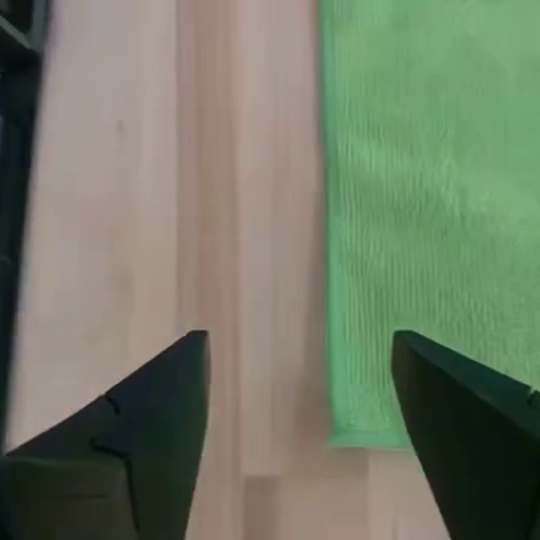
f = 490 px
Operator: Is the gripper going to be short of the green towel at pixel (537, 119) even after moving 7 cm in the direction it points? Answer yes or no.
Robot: yes
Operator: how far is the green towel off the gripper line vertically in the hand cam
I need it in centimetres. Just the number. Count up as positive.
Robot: +4.4
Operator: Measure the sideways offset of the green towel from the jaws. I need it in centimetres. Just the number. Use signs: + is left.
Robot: -8.8
